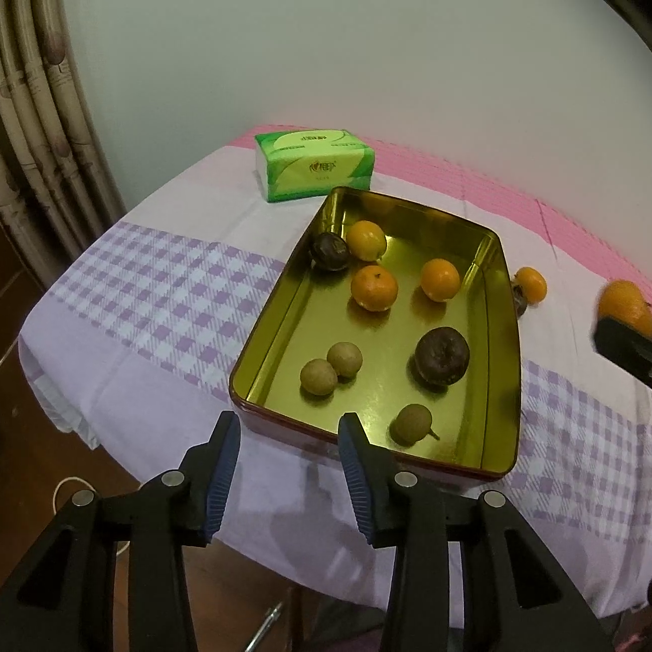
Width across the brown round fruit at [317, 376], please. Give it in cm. 2.4 cm
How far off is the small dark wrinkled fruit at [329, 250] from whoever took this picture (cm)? 25.4 cm
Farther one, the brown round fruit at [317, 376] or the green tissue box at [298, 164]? the green tissue box
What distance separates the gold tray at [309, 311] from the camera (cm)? 24.9 cm
